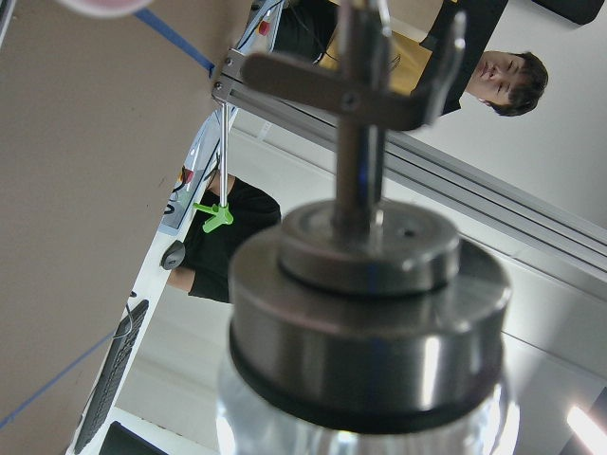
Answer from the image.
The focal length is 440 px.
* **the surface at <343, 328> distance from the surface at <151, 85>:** 0.341 m
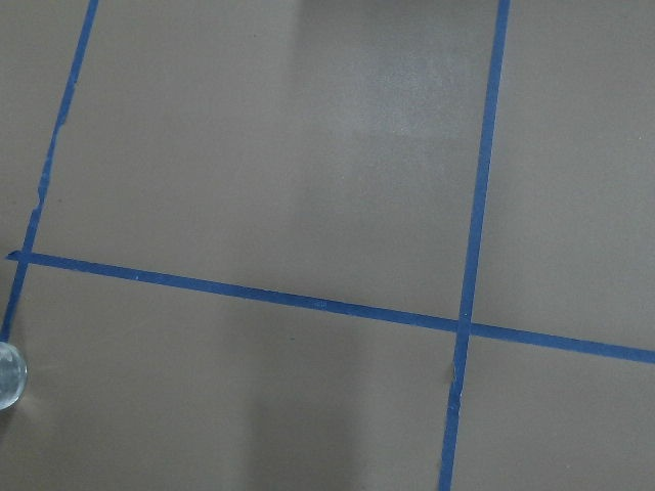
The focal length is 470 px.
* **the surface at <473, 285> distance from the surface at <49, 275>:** 0.379 m
